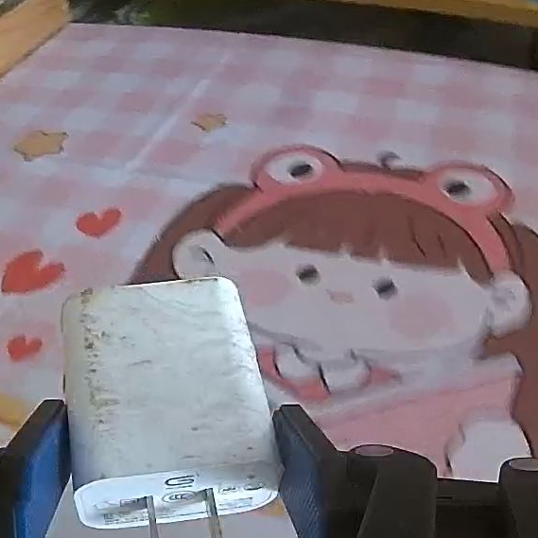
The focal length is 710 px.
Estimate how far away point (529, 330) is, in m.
0.273
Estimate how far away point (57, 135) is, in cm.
45.5
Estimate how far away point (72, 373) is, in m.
0.132
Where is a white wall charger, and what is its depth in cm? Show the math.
Position in the image: (167, 393)
Opposite edges: (70, 432), (271, 414)
Span in pixels = √((271 - 70)² + (432 - 414)²) = 202 px
True span ≈ 3.6 cm
Depth = focal length × true span / span in pixels = 710 × 3.6 / 202 = 12.7 cm
